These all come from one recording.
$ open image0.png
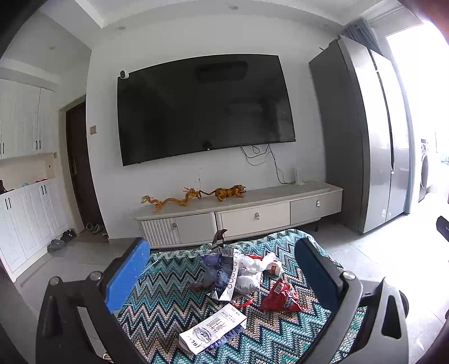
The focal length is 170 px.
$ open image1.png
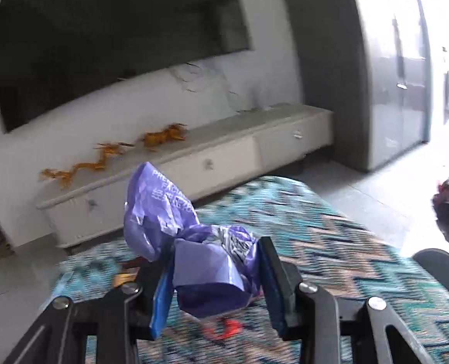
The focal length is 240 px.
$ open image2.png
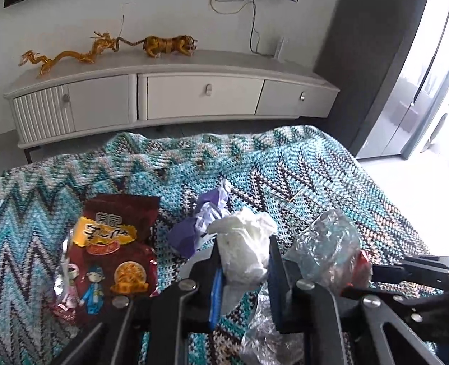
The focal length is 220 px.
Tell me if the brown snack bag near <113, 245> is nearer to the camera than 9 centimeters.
No.
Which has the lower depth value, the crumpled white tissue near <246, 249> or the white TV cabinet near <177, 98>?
The crumpled white tissue.
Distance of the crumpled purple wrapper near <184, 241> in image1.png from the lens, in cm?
10.4 centimeters.
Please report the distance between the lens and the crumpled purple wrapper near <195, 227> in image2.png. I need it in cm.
17.0 centimeters.
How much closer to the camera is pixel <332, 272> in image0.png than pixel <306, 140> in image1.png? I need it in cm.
135.6 centimeters.
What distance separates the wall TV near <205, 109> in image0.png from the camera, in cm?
132.5 centimeters.
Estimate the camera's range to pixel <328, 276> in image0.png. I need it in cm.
6.3 centimeters.
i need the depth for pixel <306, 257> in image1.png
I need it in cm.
35.4 centimeters.
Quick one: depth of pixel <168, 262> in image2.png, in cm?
17.6 centimeters.
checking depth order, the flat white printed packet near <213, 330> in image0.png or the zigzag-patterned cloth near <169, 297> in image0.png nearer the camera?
The flat white printed packet.
